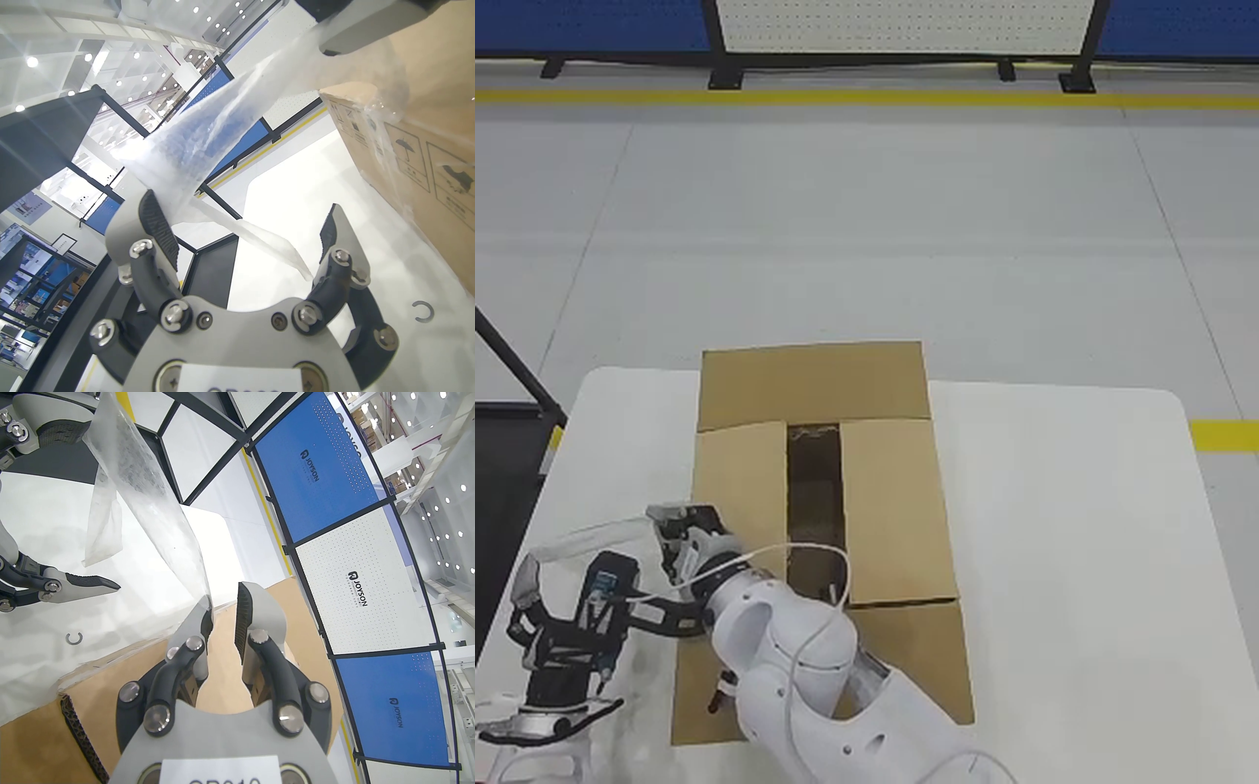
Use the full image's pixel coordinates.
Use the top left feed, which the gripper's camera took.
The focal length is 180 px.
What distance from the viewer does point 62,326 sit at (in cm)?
43.0

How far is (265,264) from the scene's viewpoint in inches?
11.94

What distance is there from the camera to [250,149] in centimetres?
252.6

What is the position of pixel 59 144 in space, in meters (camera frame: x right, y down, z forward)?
(-0.526, -0.151, 0.478)

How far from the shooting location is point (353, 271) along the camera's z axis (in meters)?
0.080

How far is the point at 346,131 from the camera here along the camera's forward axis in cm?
22.0

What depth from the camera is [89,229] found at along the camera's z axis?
3.438 metres

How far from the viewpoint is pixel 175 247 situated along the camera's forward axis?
0.345 feet

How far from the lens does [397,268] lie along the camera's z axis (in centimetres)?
18.2

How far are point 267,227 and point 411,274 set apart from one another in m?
0.232

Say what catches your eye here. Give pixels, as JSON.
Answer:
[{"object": "clear plastic film", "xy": [208, 126]}]

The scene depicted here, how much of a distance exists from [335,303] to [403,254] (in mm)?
190

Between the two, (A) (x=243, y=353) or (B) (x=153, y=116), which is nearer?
(A) (x=243, y=353)

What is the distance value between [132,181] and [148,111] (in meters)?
3.482

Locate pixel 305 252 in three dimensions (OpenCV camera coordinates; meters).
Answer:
(0.096, 0.085, 0.271)

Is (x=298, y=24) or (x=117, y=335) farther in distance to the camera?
(x=298, y=24)

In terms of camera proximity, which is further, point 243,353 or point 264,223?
point 264,223

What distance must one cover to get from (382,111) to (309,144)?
1733 mm
